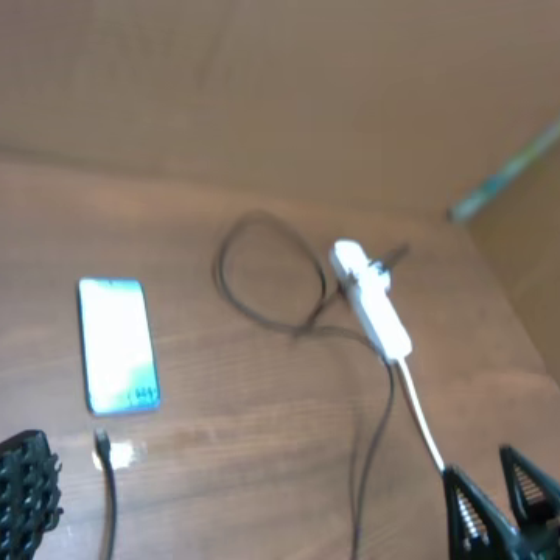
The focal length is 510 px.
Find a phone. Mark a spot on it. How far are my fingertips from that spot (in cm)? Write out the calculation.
Where the fingertips would meet: pixel (293, 459), depth ≈ 9.5 cm
Phone: pixel (119, 357), depth ≈ 55.6 cm
Ahead = object depth - fingertip depth = 55.6 - 9.5 = 46.1 cm
Right of the fingertips ≈ -19.7 cm
Down from the fingertips ≈ 5.0 cm
Total distance = √(ahead² + right² + down²) = √(46.1² + (-19.7)² + 5.0²) = 50.4 cm
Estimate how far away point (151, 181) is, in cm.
74.2
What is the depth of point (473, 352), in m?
0.913
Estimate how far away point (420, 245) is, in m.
1.028
